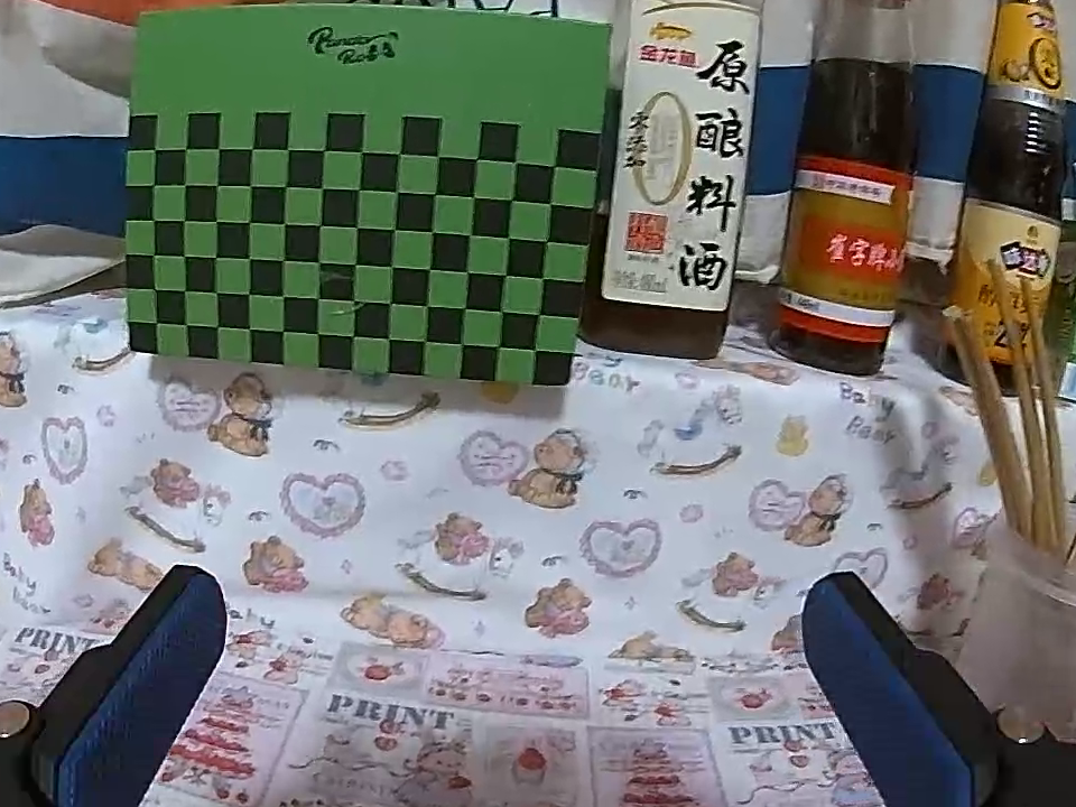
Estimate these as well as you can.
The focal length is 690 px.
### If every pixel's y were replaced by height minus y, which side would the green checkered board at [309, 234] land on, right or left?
left

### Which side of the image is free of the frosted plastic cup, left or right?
left

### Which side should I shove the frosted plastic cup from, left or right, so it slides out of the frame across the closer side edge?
left

